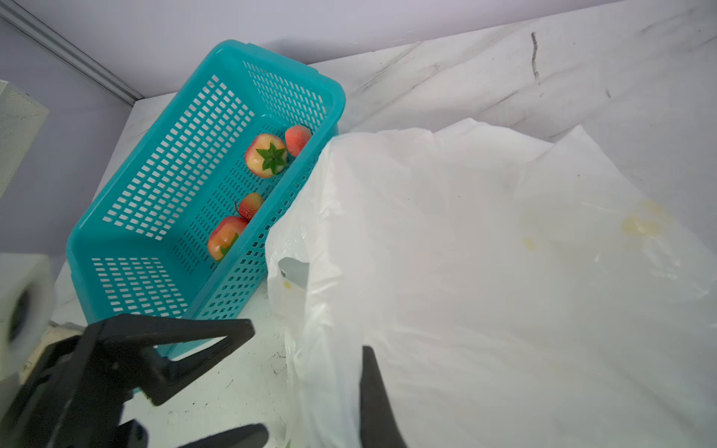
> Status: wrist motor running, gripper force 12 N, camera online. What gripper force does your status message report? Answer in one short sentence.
The reported gripper force is 12 N.
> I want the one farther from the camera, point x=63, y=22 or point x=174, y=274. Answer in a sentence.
Point x=63, y=22 is the more distant one.
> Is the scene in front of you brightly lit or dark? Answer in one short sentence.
The scene is brightly lit.
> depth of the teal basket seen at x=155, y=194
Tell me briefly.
382 mm from the camera.
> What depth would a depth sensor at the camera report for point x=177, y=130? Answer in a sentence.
I'd say 368 mm.
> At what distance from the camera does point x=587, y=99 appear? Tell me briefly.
Estimated at 275 mm.
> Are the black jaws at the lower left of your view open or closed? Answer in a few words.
They are open.
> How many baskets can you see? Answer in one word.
One
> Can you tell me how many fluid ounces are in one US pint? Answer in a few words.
16 US fluid ounces
